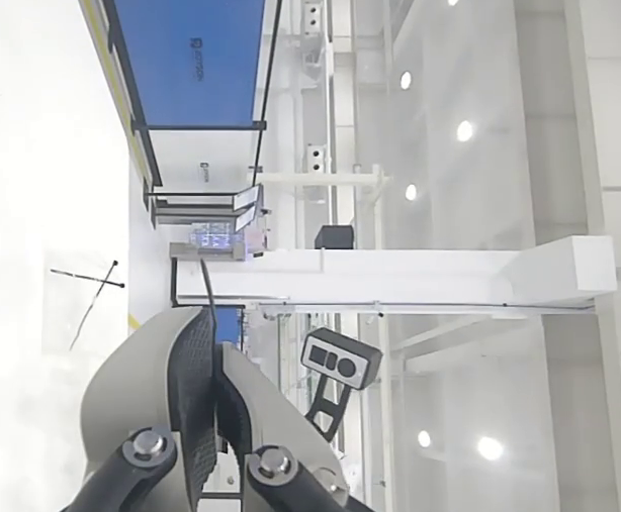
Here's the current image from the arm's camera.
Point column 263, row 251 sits 415.9 cm from the camera.
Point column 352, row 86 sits 572.2 cm from the camera.
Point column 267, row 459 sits 8.2 cm from the camera.
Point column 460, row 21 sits 506.7 cm from the camera.
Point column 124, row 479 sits 7.3 cm from the camera.
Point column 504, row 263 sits 396.2 cm from the camera.
